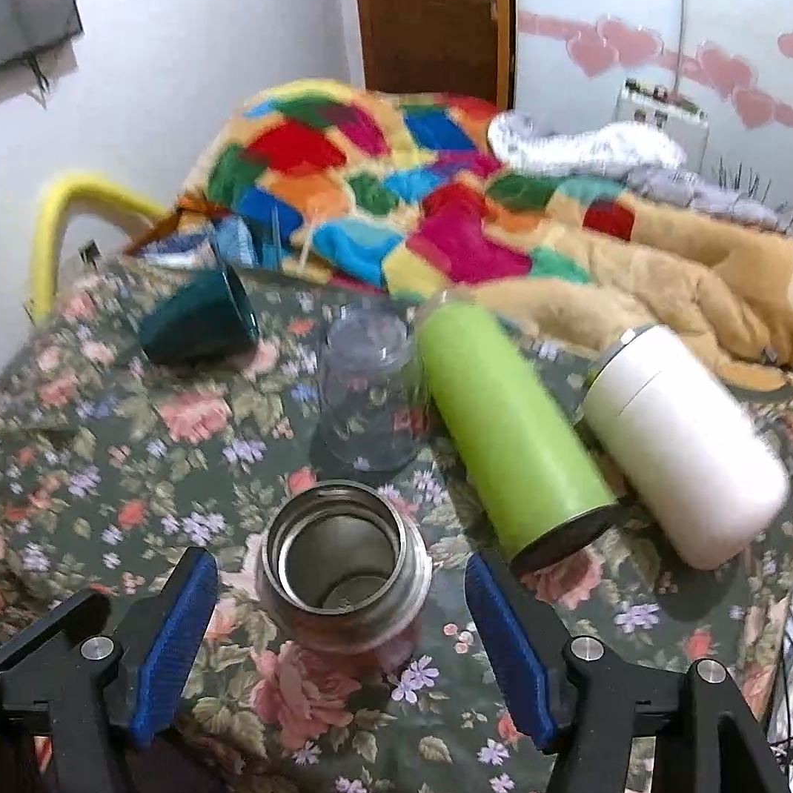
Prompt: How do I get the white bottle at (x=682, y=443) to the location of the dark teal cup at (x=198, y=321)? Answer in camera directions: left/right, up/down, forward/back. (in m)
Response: 0.29 metres left, 0.09 metres up, 0.14 metres forward

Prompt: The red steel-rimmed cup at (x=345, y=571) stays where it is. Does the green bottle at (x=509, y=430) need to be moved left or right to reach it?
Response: left

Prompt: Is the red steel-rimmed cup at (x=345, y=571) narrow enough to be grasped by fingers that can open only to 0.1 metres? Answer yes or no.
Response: yes

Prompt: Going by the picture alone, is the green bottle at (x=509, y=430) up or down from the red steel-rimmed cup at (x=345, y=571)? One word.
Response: up

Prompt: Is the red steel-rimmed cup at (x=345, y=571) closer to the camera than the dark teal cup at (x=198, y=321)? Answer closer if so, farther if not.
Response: closer

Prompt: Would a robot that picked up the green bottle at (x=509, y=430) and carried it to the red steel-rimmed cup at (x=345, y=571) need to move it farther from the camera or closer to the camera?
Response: closer

